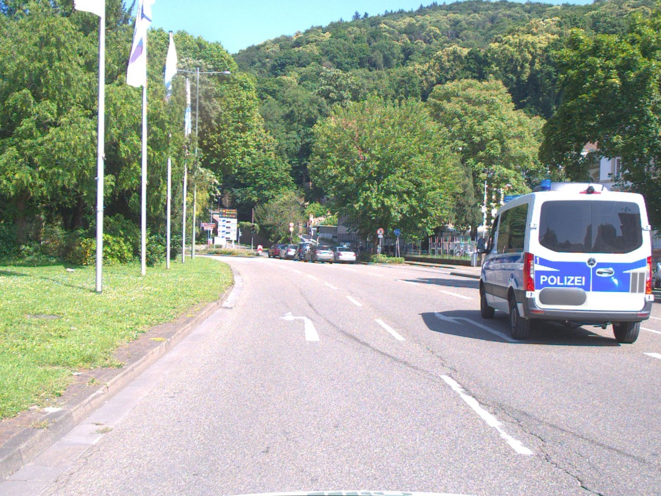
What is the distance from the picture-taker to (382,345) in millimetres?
10227

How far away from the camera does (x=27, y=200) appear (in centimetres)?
2868

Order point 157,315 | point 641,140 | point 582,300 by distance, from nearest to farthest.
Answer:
point 582,300
point 157,315
point 641,140

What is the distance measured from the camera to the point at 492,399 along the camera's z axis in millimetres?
6597

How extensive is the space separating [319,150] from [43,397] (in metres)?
60.1

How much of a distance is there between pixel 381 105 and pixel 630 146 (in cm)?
4160

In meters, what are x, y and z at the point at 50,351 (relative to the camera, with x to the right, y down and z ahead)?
(-3.23, 1.14, 7.67)

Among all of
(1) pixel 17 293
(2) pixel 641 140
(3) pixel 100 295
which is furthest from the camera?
(2) pixel 641 140

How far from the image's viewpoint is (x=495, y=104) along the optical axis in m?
74.0

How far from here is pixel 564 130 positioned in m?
24.2

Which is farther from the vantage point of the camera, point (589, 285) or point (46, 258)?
point (46, 258)

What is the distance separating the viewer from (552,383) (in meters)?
7.43

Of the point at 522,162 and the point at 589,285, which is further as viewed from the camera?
the point at 522,162

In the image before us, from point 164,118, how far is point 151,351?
62.2 feet

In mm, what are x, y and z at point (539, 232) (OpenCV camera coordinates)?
(3168, -227, 10117)

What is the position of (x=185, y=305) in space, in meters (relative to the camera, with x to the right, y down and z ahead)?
(-3.04, 1.15, 13.99)

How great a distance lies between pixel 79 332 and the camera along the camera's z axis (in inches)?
366

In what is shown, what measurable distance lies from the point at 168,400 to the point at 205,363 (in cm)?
195

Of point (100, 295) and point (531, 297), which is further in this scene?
point (100, 295)

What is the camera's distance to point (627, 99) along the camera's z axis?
21325 mm

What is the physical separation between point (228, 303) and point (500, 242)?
762 cm

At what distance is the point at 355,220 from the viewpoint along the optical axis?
6306cm

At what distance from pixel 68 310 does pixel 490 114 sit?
68.8m
